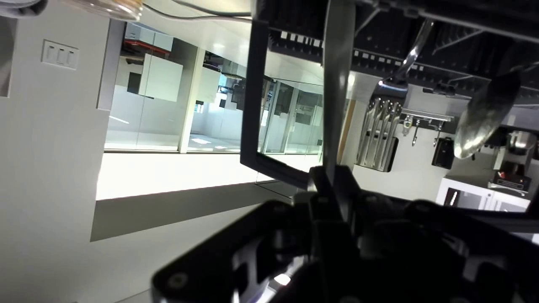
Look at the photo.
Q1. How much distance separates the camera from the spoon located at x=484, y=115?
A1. 18.7 cm

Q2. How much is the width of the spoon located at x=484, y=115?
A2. 2.4 cm

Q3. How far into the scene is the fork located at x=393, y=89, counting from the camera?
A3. 21.5 cm

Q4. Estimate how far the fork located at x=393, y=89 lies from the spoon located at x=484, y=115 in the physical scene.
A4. 5.6 cm

